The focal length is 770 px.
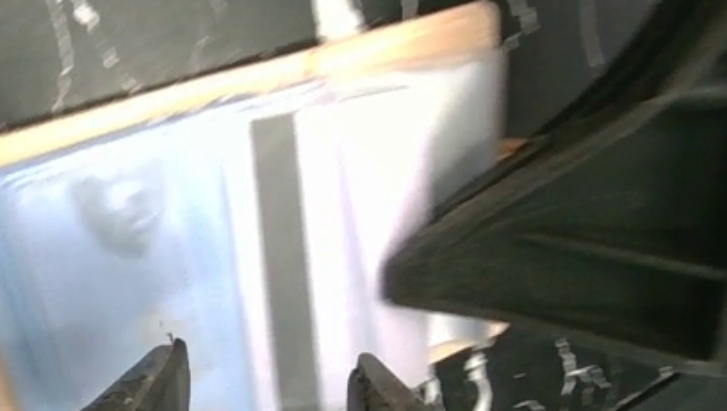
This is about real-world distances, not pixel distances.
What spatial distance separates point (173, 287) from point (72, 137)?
0.043 meters

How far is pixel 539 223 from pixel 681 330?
0.040 metres

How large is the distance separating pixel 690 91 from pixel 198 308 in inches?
4.65

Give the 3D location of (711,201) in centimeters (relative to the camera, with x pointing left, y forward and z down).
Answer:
(-7.6, 17.9, 0.0)

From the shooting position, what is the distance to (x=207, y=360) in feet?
0.626

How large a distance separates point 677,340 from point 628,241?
2.6 centimetres

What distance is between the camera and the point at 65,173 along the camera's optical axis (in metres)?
0.160

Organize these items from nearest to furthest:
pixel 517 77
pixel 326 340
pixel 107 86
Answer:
pixel 107 86, pixel 326 340, pixel 517 77

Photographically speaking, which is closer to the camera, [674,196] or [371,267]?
[674,196]

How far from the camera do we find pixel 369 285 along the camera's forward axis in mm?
210

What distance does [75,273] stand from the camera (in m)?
0.167

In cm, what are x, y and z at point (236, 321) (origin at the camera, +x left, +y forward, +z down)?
(3.3, 19.3, 2.9)

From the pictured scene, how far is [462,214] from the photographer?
0.194 metres

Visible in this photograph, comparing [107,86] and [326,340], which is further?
[326,340]

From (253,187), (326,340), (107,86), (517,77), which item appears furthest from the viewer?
(517,77)

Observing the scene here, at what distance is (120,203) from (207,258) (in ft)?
0.087

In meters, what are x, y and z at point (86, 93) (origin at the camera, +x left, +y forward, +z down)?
(0.061, 0.165, -0.024)

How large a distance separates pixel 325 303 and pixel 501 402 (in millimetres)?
99

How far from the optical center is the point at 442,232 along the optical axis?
0.638ft

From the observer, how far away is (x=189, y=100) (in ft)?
0.581

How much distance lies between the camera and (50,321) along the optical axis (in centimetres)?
16.7

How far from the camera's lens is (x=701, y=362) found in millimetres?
178
